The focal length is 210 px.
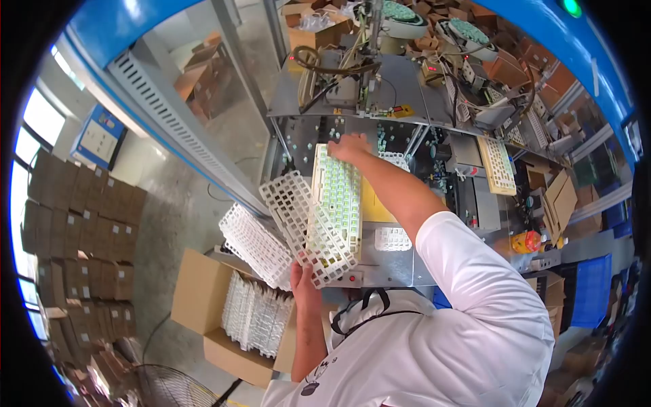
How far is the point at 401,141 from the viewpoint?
87.3cm

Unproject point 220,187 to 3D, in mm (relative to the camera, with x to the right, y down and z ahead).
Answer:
(-272, -49, 467)

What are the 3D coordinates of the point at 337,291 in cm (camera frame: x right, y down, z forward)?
(4.4, 55.2, 128.6)

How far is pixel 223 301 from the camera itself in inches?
35.04

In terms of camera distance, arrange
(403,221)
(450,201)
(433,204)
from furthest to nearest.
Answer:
1. (450,201)
2. (403,221)
3. (433,204)

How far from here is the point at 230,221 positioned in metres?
0.75

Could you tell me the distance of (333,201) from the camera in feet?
1.88

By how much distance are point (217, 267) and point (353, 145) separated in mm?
805

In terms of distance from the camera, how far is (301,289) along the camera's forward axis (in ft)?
1.45

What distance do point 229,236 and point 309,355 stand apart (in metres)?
0.54

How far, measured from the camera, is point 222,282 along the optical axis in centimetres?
87.7

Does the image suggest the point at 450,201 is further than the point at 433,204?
Yes

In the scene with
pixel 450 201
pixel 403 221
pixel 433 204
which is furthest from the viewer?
pixel 450 201

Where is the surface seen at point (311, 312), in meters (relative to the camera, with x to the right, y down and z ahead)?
(-0.042, 0.236, 0.427)

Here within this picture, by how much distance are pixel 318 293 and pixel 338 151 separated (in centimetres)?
35.7

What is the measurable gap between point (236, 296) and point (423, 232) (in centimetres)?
90.0

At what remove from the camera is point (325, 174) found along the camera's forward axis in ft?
1.94

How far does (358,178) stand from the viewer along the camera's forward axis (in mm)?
581

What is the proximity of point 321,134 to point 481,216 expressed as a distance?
76.4 centimetres

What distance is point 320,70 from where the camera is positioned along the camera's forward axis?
35.0cm

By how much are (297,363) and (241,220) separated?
1.798ft
